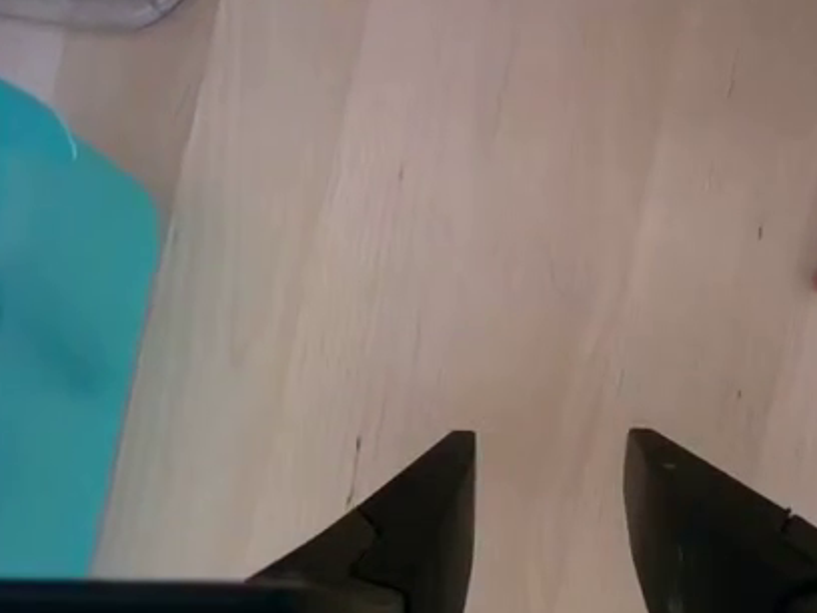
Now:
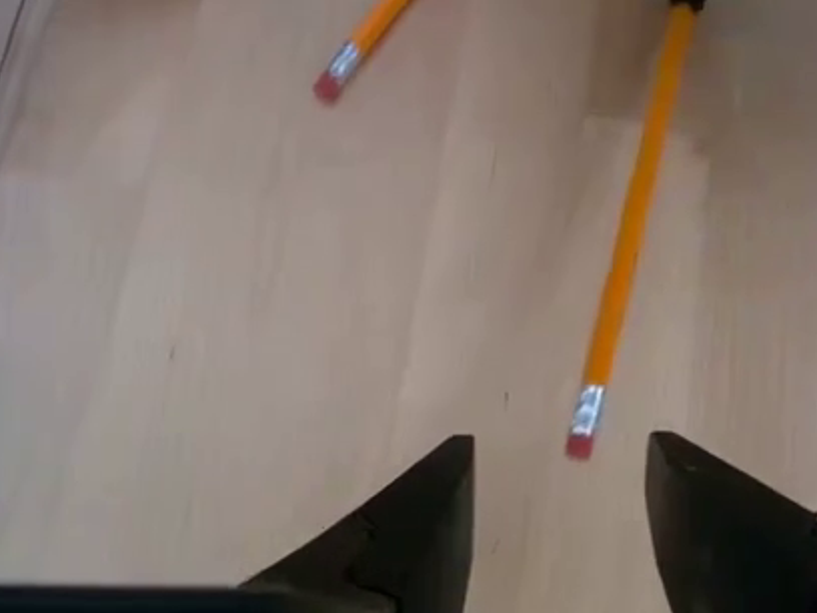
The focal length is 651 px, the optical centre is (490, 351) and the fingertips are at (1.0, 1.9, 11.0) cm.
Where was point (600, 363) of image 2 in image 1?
out of view
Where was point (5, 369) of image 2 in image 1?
[241, 191]
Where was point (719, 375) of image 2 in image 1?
out of view
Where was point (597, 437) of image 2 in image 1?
out of view
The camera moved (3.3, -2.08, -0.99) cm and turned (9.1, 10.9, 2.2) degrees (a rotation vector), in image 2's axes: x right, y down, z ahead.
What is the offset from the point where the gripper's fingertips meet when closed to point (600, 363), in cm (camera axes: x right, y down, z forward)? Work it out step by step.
Match in image 1: out of view, so can't triangulate
Depth ≈ 21.4 cm
Right of the camera = (x - centre x) · depth / focal length = (600 - 490) · 21.4 / 651 = 3.6 cm
Down from the camera = (y - centre y) · depth / focal length = (363 - 351) · 21.4 / 651 = 0.4 cm
From the fingertips = (right, down, depth) - fingertips = (3.6, 0.4, 21.4) - (1.0, 1.9, 11.0) = (2.6, -1.5, 10.4) cm
If I closed now, would that point be between the fingertips? no
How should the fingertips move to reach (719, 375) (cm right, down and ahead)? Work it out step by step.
Match in image 1: out of view, so can't triangulate
Depth ≈ 21.8 cm
Right of the camera = (x - centre x) · depth / focal length = (719 - 490) · 21.8 / 651 = 7.7 cm
Down from the camera = (y - centre y) · depth / focal length = (375 - 351) · 21.8 / 651 = 0.8 cm
From the fingertips = (right, down, depth) - fingertips = (7.7, 0.8, 21.8) - (1.0, 1.9, 11.0) = (6.7, -1.1, 10.8) cm
If I closed now, would that point be between the fingertips? no
